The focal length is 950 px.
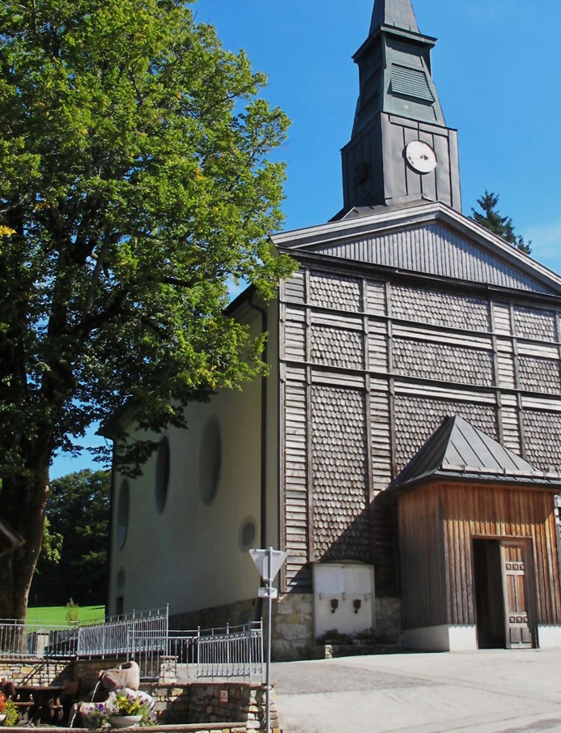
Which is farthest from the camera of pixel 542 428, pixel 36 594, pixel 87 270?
pixel 36 594

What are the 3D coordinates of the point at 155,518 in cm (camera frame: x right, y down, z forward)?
(-434, 524, 3316)

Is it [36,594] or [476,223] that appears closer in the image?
[476,223]

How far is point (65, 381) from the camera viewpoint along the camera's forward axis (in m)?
20.8

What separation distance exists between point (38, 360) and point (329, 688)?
8.89 meters

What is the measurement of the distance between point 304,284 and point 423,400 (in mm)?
4564

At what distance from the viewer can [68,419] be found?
21.8m

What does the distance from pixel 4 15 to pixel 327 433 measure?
41.4 feet

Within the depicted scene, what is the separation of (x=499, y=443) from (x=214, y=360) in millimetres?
8874

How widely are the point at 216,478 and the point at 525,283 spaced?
11.0 meters

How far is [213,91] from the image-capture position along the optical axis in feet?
74.4

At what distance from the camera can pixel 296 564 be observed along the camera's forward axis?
907 inches

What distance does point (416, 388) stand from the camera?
85.5ft

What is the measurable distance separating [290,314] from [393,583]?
725cm

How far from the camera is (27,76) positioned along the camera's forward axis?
19.7 m

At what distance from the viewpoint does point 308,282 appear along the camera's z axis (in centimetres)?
2536

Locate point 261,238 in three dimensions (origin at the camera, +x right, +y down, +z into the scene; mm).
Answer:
(-440, -3030, 22364)

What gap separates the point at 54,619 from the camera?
151 feet

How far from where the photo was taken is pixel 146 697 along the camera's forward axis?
45.2ft

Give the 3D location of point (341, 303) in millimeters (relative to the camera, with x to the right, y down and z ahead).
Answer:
(1644, -1714, 25701)

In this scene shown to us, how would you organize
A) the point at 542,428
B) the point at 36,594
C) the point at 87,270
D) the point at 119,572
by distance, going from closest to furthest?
1. the point at 87,270
2. the point at 542,428
3. the point at 119,572
4. the point at 36,594

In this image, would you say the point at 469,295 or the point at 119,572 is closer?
the point at 469,295

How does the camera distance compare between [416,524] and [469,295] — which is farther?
[469,295]
